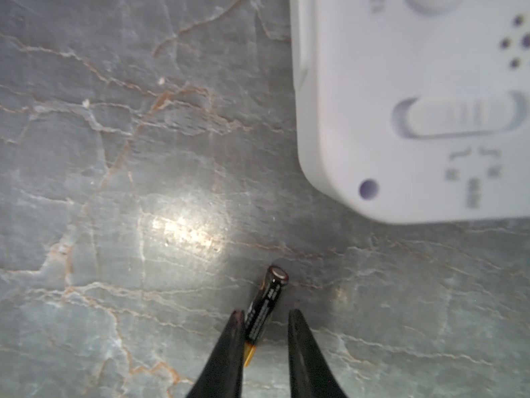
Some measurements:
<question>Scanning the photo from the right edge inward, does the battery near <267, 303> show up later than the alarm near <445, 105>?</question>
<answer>yes</answer>
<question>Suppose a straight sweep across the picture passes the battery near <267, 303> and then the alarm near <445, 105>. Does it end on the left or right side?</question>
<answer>right</answer>
